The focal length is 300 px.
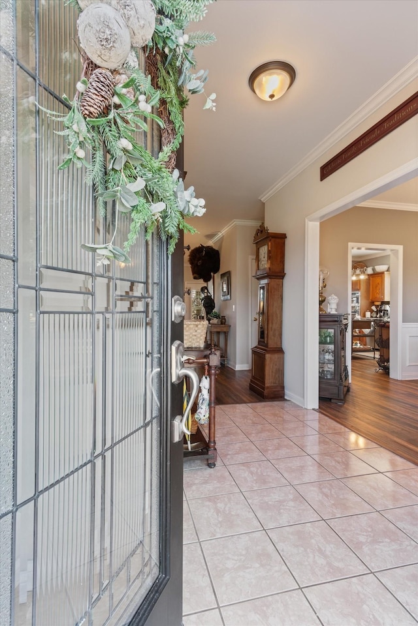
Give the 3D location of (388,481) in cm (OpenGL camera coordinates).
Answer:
(123, -116, -206)

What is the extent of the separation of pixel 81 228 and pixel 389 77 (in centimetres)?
280

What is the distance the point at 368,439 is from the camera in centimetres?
275

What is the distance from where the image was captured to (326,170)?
10.6 feet

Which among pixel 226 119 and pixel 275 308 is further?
pixel 275 308

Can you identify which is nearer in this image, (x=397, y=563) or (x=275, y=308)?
(x=397, y=563)

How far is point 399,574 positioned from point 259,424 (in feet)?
5.84

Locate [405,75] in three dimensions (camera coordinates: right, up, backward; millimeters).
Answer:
(1447, 1749, -2209)

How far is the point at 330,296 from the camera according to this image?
4598mm

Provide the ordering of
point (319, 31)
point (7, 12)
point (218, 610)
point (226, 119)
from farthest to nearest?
1. point (226, 119)
2. point (319, 31)
3. point (218, 610)
4. point (7, 12)

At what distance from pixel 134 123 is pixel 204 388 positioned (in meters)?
1.76

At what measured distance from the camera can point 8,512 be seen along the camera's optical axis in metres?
0.50

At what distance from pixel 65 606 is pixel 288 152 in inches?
153

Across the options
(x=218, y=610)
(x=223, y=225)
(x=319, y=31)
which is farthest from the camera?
(x=223, y=225)

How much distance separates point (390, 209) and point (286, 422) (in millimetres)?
4190

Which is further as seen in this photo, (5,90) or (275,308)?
(275,308)

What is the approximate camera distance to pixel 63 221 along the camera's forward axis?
61 centimetres

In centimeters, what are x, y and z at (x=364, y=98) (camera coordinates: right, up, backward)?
(130, 180, -251)

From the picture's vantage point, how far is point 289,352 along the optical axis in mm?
3980

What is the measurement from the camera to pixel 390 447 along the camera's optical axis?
2594mm

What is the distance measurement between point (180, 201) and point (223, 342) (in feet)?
20.0

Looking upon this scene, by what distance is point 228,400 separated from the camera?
3.98 meters

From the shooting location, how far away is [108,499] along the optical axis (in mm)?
751
